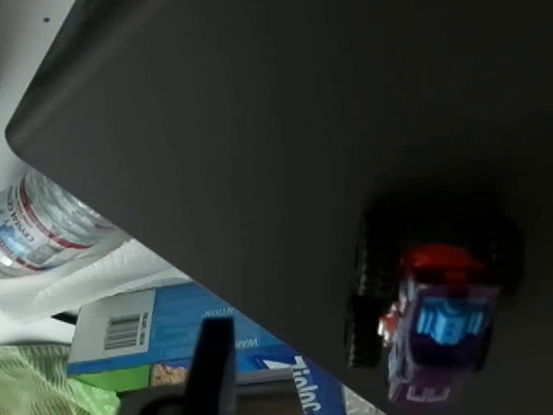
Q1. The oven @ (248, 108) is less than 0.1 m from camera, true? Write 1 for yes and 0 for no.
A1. 0

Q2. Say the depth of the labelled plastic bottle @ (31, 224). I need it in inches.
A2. 17.6 in

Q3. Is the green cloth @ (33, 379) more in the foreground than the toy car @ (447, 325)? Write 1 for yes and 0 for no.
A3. 0

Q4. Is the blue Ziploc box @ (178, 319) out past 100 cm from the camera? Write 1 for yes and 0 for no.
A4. 0

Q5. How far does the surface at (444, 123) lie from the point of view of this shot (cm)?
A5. 21.1 cm

